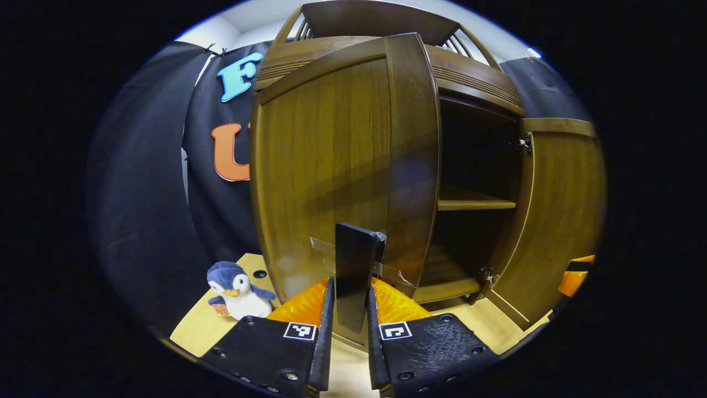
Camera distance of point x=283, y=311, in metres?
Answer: About 0.077 m.
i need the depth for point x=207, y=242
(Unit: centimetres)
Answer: Somewhere near 69.6 cm.
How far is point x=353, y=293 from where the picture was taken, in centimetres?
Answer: Close to 11.7 cm.
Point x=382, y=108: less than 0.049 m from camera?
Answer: no
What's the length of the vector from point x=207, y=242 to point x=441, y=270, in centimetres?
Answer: Looks like 109.0 cm.
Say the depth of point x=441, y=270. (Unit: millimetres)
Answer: Point x=441, y=270 sits about 473 mm away.
